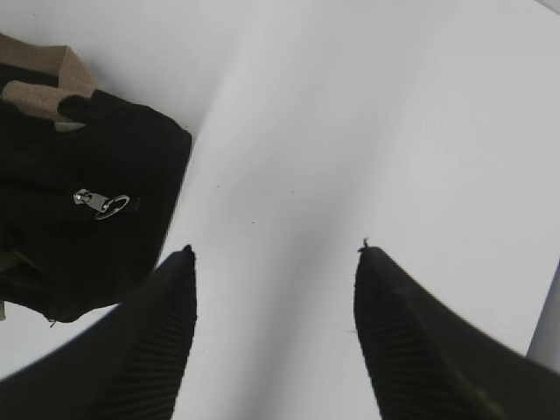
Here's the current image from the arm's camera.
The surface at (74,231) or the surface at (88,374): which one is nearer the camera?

The surface at (88,374)

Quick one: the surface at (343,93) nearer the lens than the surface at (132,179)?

No

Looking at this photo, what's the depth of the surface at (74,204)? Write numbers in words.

Thirty-four centimetres

